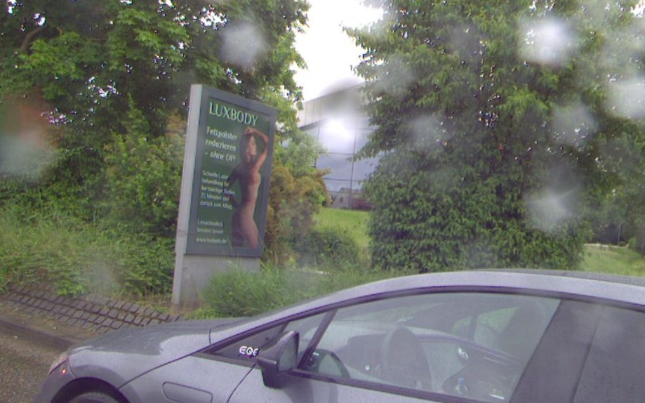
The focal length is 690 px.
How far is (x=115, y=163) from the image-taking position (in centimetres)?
1024

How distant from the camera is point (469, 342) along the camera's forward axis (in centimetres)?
368

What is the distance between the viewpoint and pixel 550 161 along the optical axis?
756 centimetres

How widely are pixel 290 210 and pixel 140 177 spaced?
2.16 metres

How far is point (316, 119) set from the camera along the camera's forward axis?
201ft

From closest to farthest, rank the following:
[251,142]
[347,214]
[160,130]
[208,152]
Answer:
[208,152] < [251,142] < [160,130] < [347,214]

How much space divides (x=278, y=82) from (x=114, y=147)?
476cm

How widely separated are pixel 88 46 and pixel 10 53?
2047 mm

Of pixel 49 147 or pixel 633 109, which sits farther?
pixel 49 147

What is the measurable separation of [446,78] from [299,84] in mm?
20700

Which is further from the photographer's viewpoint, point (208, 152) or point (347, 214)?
point (347, 214)

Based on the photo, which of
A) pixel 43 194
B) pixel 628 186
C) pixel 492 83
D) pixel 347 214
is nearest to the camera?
pixel 492 83

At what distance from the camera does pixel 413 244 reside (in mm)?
7406

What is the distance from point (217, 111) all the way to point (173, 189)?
1.95 m

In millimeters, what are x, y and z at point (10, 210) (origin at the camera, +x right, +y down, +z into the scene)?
(-4794, 150, 11080)

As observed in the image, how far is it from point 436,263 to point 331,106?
54.3 m

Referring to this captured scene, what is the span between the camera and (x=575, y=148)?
7.60 metres

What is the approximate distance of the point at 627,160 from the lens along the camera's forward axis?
24.6 feet

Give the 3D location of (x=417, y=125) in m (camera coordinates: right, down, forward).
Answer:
(1.12, -0.85, 8.04)

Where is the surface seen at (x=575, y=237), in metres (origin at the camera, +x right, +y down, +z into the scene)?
(2.93, 0.40, 7.82)

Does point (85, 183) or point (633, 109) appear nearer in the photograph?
point (633, 109)

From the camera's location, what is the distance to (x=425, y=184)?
7.49 metres

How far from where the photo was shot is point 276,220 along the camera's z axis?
10.5m
